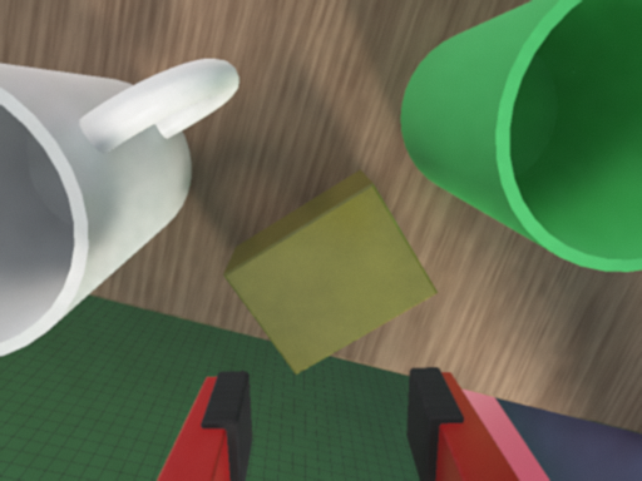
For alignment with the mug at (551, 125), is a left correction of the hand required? no
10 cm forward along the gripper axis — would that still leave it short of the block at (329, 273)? no
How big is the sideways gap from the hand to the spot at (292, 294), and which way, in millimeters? left by 11 mm
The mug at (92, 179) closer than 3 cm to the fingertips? no
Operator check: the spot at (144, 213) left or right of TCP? left
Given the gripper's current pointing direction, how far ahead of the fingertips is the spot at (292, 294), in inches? approximately 3.1 in
